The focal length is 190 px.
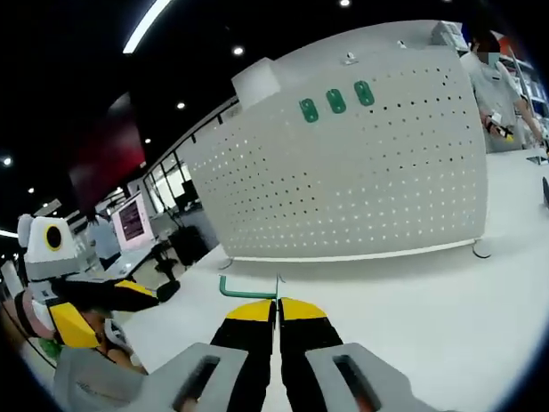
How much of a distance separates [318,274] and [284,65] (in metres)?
3.02

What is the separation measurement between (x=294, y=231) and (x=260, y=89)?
266.1 centimetres

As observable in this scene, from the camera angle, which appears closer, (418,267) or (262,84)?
(418,267)

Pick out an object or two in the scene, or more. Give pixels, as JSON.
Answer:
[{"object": "green hook assembly", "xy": [246, 294]}]

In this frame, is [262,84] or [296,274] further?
[262,84]

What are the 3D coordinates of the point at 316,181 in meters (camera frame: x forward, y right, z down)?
(0.350, 0.079, -0.048)

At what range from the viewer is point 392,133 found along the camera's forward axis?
0.25 meters

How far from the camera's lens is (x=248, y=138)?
0.38 meters

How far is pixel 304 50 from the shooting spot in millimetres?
2067

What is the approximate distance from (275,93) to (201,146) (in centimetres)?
24.9

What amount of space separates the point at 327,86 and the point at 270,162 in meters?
0.19

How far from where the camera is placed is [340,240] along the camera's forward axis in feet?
1.23

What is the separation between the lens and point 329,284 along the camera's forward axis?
1.094 feet

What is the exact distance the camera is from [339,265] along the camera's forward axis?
37.5cm

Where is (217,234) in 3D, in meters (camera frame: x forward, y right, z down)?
(0.570, -0.180, 0.089)

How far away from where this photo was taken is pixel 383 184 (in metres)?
0.29

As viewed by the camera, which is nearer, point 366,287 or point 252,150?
point 366,287

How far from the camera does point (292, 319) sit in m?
0.08
